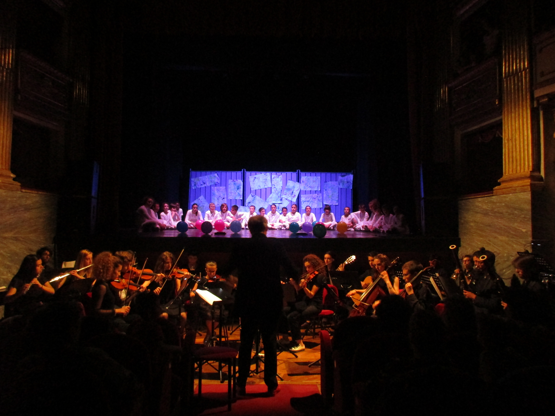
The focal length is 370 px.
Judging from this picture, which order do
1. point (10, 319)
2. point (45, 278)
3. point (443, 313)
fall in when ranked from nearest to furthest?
point (443, 313) → point (10, 319) → point (45, 278)

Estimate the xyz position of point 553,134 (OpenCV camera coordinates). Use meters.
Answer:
(4.54, -1.20, 6.13)

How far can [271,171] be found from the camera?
13219 millimetres

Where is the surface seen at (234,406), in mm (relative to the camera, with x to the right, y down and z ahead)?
(-364, 1684, 3156)

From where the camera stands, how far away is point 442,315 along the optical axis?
116 inches

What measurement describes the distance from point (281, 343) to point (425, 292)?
208 cm

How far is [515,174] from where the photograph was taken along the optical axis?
21.6 feet

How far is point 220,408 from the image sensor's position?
10.3 ft

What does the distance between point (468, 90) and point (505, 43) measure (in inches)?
49.1

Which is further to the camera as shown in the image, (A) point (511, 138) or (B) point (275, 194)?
(B) point (275, 194)

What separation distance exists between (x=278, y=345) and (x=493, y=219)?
4.82 metres

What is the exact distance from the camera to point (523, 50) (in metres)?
6.61

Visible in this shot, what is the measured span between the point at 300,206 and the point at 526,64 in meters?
7.96

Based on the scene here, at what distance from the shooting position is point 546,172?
6.22 meters

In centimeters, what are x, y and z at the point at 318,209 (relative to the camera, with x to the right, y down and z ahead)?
(145, 6, 1320)

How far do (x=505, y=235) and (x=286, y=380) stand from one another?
506cm

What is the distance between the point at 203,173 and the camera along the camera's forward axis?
13211 millimetres

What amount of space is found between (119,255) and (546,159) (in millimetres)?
7087

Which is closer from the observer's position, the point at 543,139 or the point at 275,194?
the point at 543,139

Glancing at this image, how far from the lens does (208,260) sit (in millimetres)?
7586

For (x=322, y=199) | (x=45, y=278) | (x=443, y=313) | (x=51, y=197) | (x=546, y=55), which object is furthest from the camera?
(x=322, y=199)

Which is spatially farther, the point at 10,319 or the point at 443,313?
the point at 10,319

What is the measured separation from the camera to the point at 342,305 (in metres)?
5.06
